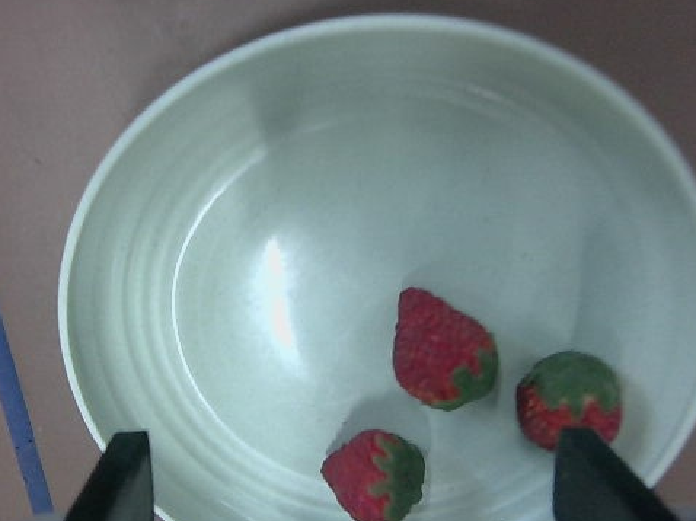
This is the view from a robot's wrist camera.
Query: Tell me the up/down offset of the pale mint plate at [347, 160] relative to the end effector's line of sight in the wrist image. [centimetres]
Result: up: 6.4 centimetres
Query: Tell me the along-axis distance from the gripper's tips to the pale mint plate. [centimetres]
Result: 5.2 centimetres
